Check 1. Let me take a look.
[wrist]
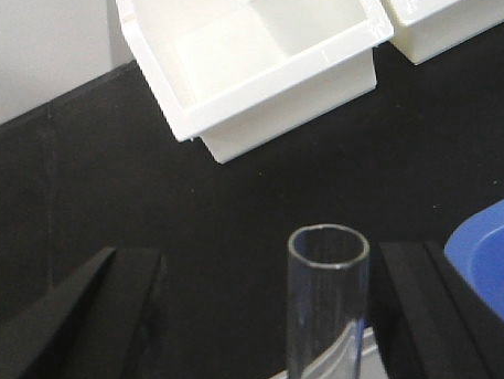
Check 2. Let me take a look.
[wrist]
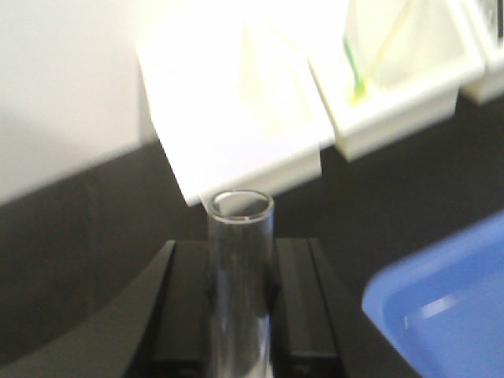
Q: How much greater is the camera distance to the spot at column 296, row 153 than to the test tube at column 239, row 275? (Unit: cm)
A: 26.2 cm
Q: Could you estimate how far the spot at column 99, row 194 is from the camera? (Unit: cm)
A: 50.9 cm
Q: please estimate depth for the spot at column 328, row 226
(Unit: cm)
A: 36.1 cm
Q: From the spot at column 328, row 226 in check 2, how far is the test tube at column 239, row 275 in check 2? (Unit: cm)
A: 27.5 cm
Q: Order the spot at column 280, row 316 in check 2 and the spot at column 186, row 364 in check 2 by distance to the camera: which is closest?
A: the spot at column 186, row 364 in check 2
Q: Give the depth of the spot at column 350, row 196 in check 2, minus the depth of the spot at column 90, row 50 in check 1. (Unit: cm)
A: -15.1 cm
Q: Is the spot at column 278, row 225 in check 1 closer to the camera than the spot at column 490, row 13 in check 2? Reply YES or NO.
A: YES
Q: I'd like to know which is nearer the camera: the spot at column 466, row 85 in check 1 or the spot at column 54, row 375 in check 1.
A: the spot at column 54, row 375 in check 1
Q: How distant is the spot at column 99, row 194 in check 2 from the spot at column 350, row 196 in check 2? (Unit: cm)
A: 31.9 cm
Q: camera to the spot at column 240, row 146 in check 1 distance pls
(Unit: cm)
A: 38.9 cm
